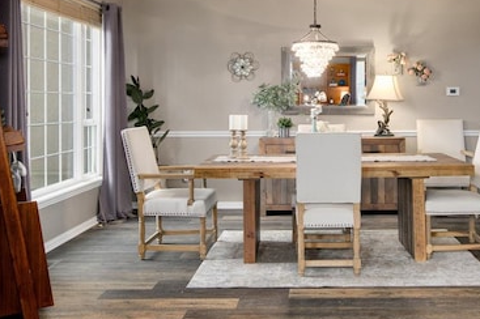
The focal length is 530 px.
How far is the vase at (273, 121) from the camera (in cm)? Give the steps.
Edge pixels: (273, 110), (272, 136)
Physical size ≈ 30.1 cm
Apparent size = √((273 - 272)² + (136 - 110)²) = 26 px
Distance = focal length · physical size / apparent size = 530 · 30.1 / 26 = 613.6 cm
